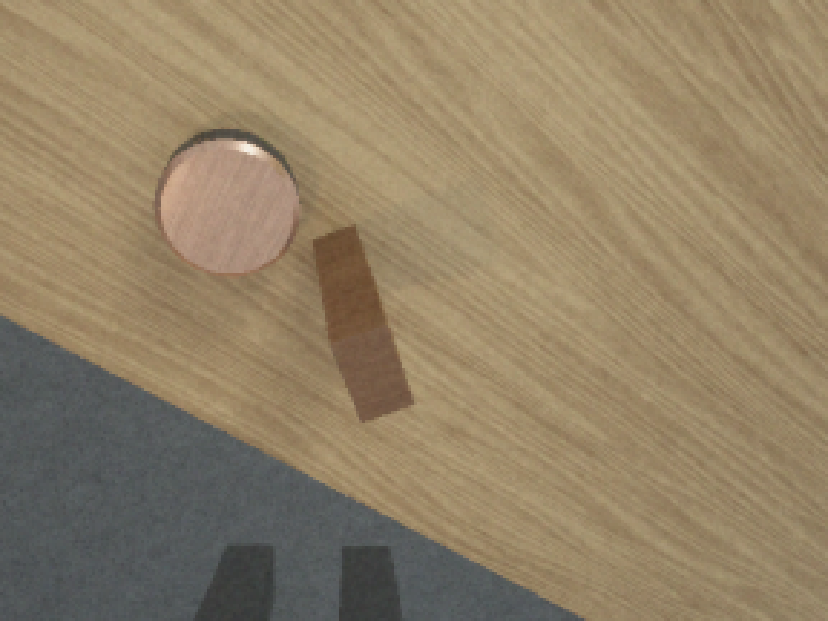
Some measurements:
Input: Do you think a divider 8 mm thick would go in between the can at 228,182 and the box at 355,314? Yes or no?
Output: Yes.
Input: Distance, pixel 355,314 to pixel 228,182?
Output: 114 mm.
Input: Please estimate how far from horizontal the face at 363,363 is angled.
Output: 0 degrees.
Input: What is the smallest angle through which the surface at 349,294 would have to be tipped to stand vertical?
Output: 0 degrees.
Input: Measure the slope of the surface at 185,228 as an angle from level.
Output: 1 degree.
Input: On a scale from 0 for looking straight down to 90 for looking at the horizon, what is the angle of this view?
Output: 30 degrees.
